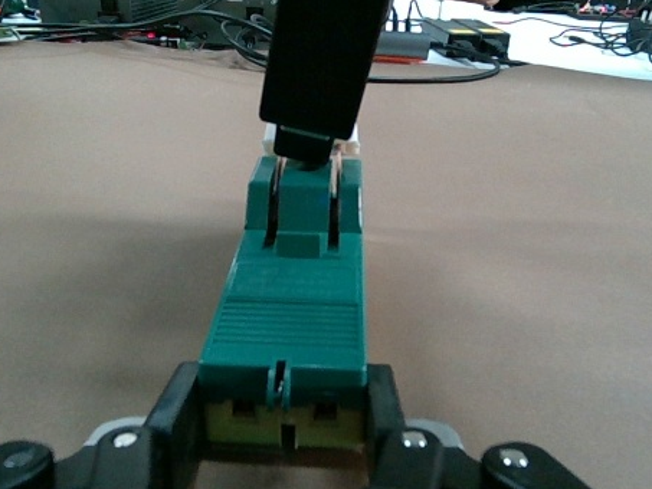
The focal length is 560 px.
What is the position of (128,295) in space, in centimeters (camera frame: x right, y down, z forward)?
(-7.5, 1.9, 21.5)

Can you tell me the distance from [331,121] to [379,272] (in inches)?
3.14

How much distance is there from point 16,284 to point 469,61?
0.58m

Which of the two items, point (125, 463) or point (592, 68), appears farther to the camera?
point (592, 68)

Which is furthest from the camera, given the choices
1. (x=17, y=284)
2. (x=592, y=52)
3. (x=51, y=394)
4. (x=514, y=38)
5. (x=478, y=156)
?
(x=514, y=38)

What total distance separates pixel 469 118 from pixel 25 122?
0.33 metres

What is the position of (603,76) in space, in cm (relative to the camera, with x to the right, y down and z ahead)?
(30.6, -18.5, 59.8)

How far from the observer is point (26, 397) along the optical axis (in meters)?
0.17

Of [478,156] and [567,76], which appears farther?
[567,76]

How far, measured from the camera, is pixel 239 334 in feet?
0.50

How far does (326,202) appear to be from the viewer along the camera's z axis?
7.70 inches

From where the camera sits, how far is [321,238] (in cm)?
19.2

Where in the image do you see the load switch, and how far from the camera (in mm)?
(291, 291), 168 mm

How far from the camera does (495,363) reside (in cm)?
19.0

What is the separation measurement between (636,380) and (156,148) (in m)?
0.29

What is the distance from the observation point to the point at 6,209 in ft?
0.89

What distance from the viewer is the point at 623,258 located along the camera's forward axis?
0.836 ft

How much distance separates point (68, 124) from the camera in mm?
386
